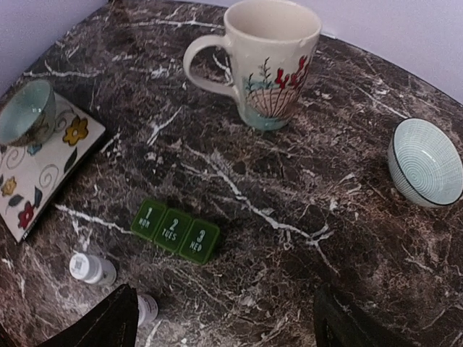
Image-space vertical direction needed to move the bottle at pixel x=90, y=269 onto the mug at pixel x=269, y=41: up or down?
A. down B. up
B. up
Moving the mug at pixel x=269, y=41 horizontally to reach the bottle at pixel x=90, y=269: right or left?
A. right B. left
B. left
Say the robot moves its gripper 3 in forward in the direction it's pointing. Would the fingertips end up past where they'd be level with the mug at pixel x=269, y=41?
A. Yes B. No
B. No
